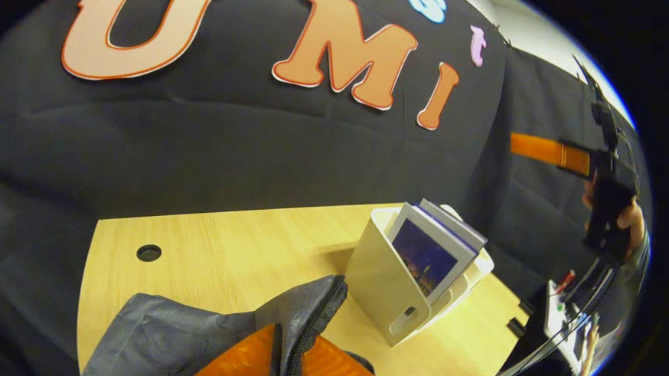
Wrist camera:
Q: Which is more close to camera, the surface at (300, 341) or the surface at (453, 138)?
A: the surface at (300, 341)
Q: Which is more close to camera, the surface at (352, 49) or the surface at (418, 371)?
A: the surface at (418, 371)
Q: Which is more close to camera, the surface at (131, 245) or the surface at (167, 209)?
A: the surface at (131, 245)
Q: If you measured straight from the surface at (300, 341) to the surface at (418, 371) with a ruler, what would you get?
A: They're about 427 mm apart.
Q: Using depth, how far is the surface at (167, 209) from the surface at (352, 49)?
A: Close to 663 mm.
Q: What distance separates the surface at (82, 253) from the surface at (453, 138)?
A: Roughly 1455 mm in a straight line.
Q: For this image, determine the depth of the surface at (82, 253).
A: 386 mm or so.
